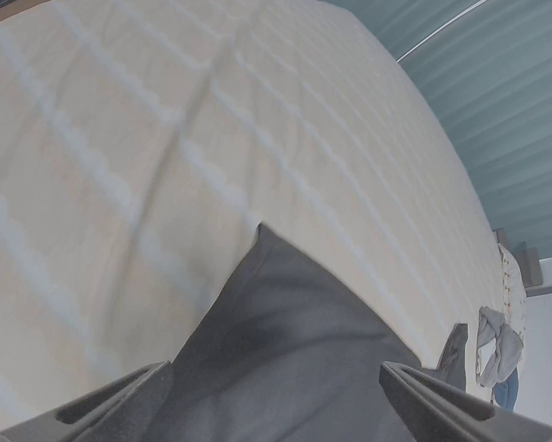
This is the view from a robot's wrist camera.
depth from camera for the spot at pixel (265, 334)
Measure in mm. 160
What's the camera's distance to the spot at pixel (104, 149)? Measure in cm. 14.8
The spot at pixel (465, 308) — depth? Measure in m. 0.424
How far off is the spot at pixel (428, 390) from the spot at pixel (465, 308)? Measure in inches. 22.4
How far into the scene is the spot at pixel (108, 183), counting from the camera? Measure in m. 0.143
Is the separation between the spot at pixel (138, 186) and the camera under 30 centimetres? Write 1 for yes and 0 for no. 1
